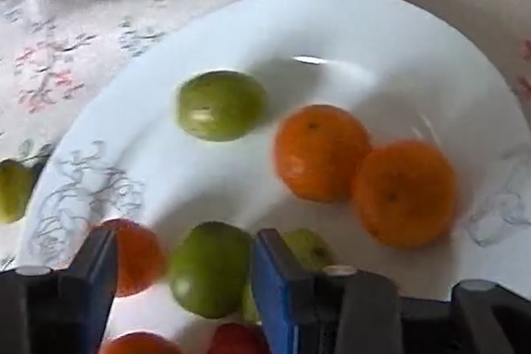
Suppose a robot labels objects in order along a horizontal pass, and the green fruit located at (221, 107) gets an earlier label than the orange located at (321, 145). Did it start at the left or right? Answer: left
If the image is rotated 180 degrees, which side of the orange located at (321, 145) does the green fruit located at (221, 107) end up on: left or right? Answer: right
